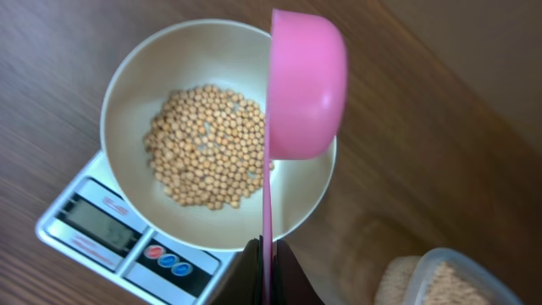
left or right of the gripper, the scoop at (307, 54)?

right

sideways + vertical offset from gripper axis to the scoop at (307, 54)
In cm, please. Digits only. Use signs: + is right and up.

1.5, 6.2

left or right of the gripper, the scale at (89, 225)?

left

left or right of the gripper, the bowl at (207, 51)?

left

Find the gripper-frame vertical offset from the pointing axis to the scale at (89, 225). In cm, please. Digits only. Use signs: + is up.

-8.0

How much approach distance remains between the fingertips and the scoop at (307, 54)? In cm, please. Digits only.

3.6

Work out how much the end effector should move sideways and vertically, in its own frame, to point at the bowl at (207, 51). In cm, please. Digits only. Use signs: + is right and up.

-5.1, 5.3

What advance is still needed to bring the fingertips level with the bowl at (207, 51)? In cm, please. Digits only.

16.9

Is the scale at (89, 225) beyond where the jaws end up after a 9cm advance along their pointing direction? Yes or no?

Yes

